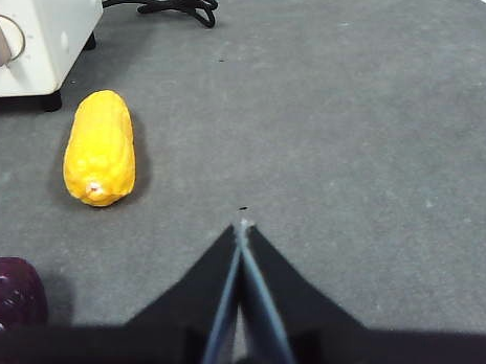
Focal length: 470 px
Q: Test: the yellow vegetable located at (97, 169) width greater than 1.2 inches? Write 1 for yes and 0 for no.
A: 1
Q: What's the depth of the yellow vegetable located at (97, 169) in this frame?
A: About 11.7 inches from the camera.
Q: What distance is there between the purple vegetable located at (0, 295) and the yellow vegetable located at (97, 169)?
A: About 4.0 inches apart.
